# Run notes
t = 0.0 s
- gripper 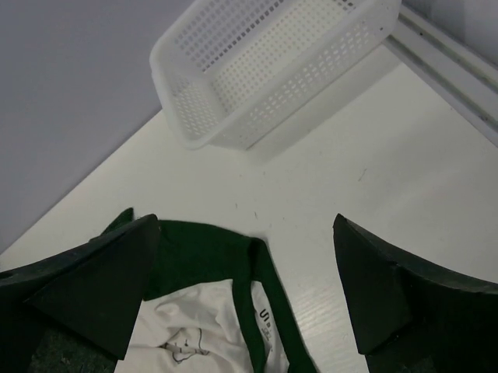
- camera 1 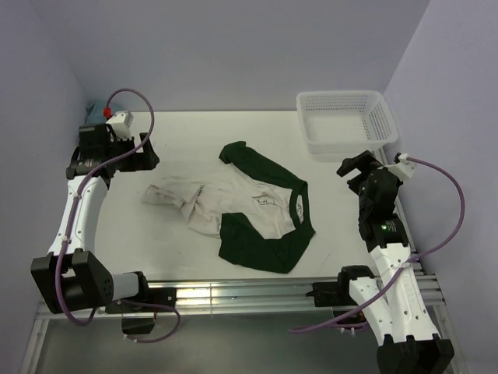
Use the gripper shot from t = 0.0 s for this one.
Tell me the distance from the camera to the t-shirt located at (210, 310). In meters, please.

0.405

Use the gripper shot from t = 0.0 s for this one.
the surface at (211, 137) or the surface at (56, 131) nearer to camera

surface at (211, 137)

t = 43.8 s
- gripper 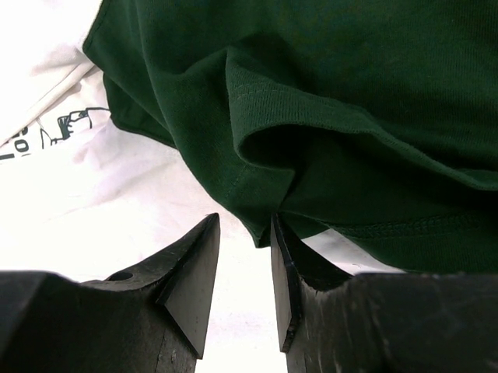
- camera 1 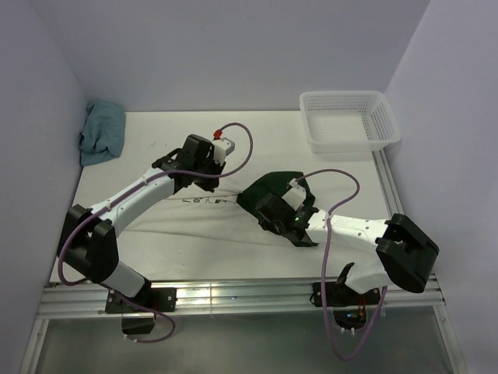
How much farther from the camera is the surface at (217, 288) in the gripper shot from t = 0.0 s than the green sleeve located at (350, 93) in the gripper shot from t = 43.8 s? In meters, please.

0.273

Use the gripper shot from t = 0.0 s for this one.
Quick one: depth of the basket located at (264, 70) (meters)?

0.510

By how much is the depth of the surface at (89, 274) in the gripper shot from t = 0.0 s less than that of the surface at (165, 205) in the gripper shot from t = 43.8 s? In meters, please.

0.127

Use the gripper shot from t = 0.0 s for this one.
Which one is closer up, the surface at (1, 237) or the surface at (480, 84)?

surface at (480, 84)

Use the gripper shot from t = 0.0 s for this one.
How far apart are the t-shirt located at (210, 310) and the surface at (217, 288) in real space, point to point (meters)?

0.030

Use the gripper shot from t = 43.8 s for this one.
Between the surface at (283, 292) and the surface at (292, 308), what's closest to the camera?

surface at (292, 308)

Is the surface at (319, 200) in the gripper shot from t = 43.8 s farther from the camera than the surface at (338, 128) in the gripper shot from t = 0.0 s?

no

